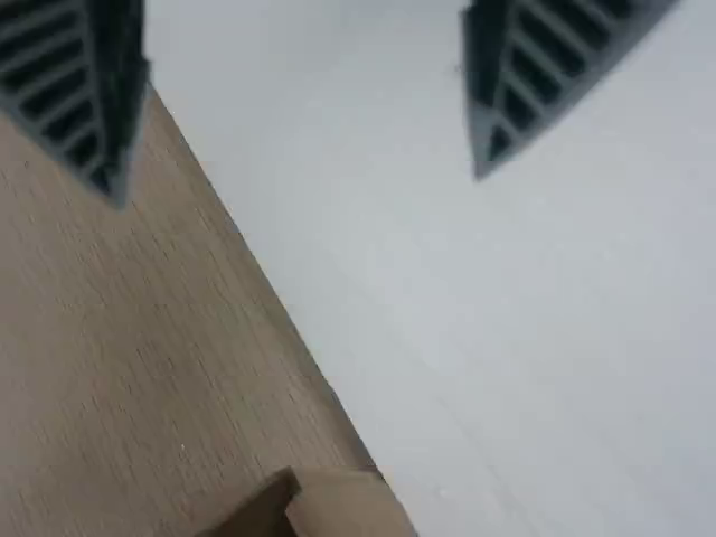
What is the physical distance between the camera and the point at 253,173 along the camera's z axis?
26.8 cm

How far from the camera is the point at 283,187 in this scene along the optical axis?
0.892ft
